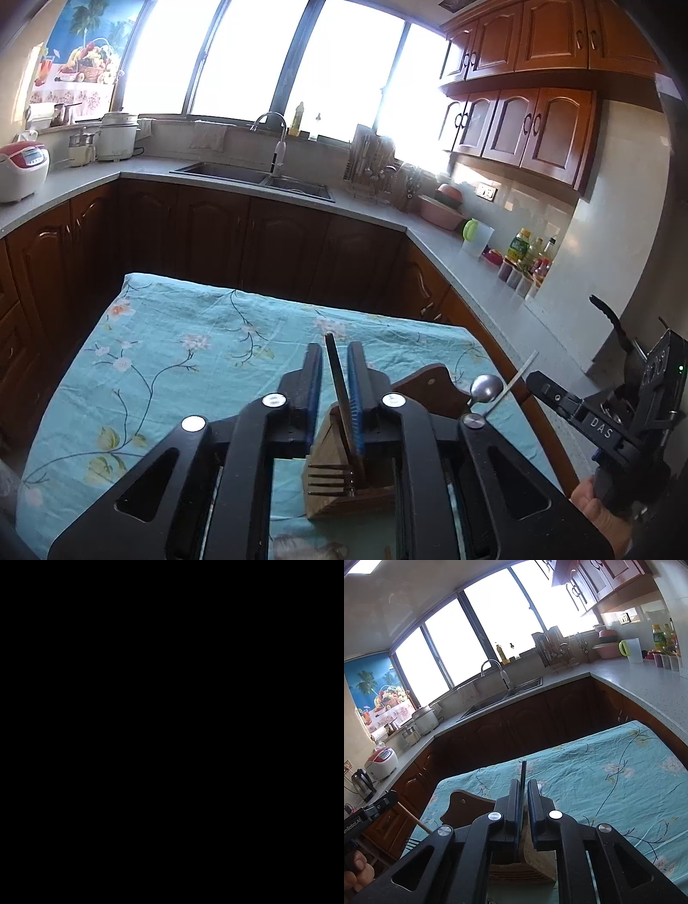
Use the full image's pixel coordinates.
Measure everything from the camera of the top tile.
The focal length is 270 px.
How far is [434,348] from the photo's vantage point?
50.6cm

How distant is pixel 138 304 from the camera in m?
0.369

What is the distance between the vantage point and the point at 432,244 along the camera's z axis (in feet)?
3.477

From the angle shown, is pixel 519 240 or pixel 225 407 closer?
pixel 225 407

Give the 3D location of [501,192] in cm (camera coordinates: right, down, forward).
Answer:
(98.1, -51.9, 124.4)

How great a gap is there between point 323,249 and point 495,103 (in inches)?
46.45

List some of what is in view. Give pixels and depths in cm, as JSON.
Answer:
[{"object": "table", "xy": [172, 336], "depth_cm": 34.7}, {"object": "wooden block", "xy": [345, 487], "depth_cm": 13.5}, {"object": "fork", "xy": [340, 388], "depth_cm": 12.4}]

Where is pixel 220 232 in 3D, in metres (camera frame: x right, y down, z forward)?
(-0.498, -0.229, 1.116)

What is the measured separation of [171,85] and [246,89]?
1.933 feet

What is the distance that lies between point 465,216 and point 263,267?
1.280 m

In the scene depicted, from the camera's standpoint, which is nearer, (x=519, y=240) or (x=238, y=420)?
(x=238, y=420)

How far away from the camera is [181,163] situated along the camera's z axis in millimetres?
1216

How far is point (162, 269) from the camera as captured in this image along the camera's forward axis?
1166mm

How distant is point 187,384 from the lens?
11.49 inches

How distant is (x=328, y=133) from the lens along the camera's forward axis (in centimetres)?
156.6

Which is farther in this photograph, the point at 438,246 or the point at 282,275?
the point at 282,275

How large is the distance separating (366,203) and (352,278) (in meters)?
0.422

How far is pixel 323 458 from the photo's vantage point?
0.177 m
